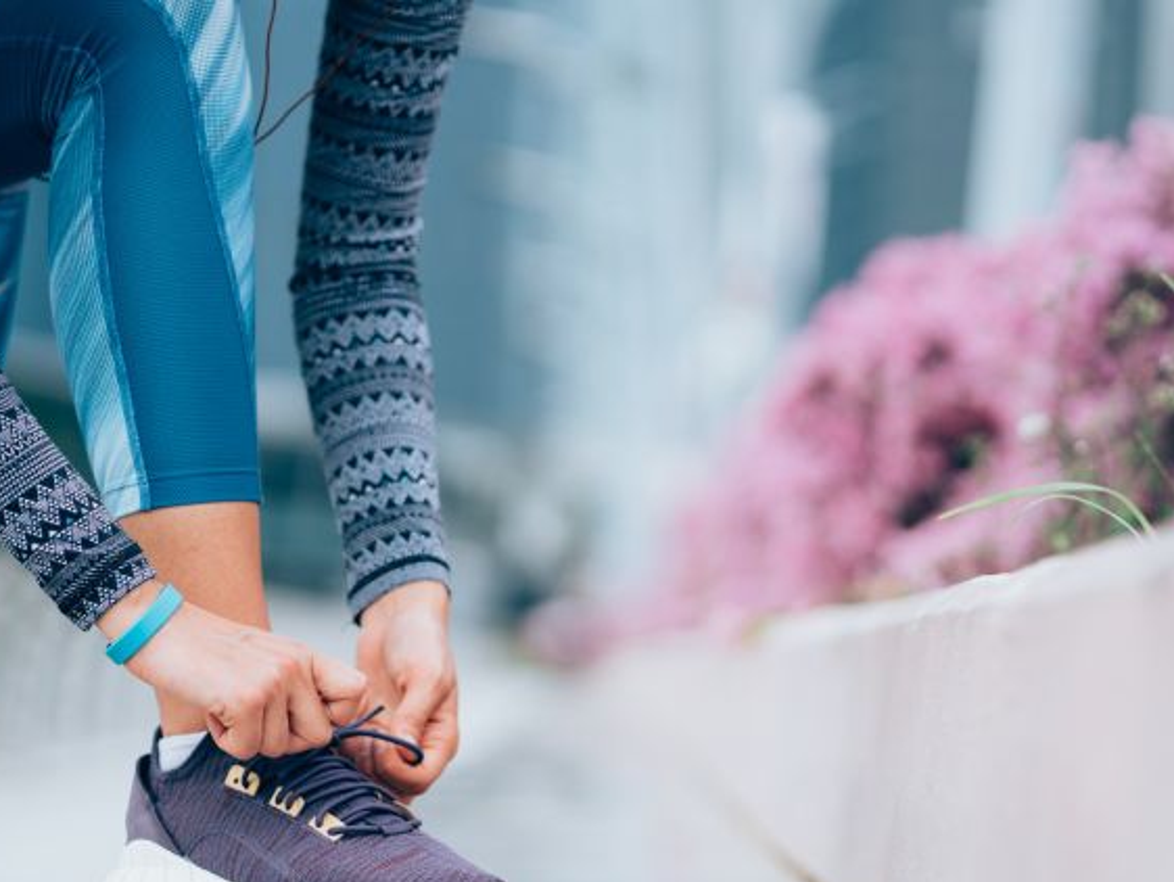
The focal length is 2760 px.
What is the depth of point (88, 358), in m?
1.759
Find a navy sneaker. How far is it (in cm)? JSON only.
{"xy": [291, 855], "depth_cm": 170.4}
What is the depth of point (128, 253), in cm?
174.8
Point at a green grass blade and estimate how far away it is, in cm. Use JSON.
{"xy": [1060, 492], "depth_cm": 189.3}
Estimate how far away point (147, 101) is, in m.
1.755
